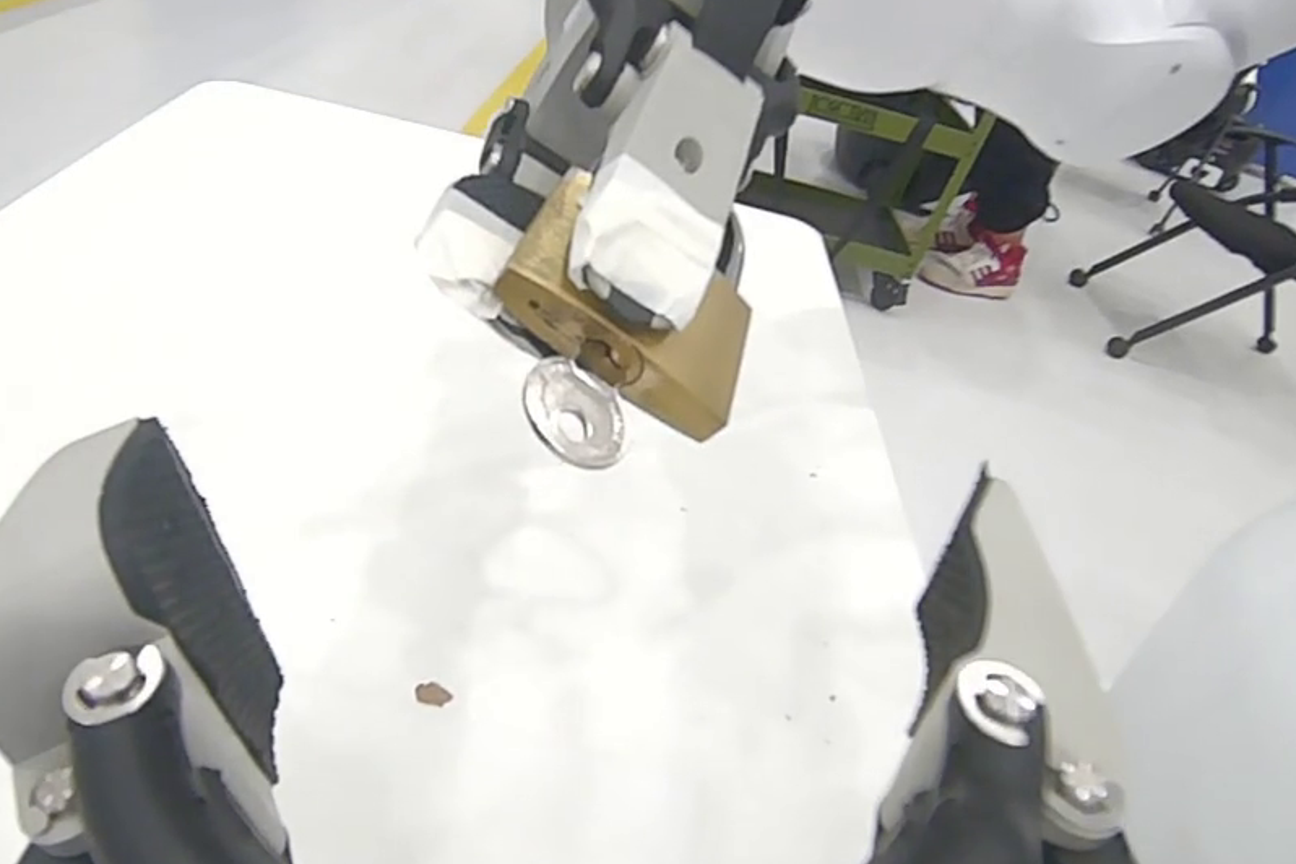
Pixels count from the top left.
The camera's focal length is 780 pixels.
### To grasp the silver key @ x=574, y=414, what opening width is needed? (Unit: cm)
1.8 cm

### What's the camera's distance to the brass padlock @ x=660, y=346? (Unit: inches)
5.0 in

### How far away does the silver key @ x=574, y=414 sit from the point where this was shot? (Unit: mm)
119 mm

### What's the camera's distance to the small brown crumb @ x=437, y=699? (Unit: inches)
12.0 in

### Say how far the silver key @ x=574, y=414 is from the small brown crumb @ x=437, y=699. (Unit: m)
0.223 m

